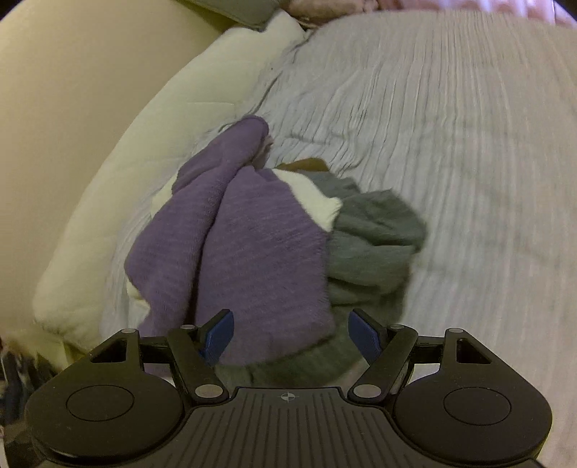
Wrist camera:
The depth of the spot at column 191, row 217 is 14.1 inches.
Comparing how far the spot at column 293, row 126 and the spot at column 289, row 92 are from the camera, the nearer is the spot at column 293, row 126.
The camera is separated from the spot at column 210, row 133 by 29.1 inches.
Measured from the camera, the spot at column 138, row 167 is 26.3 inches away.
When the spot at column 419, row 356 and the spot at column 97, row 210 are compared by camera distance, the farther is the spot at column 97, row 210.
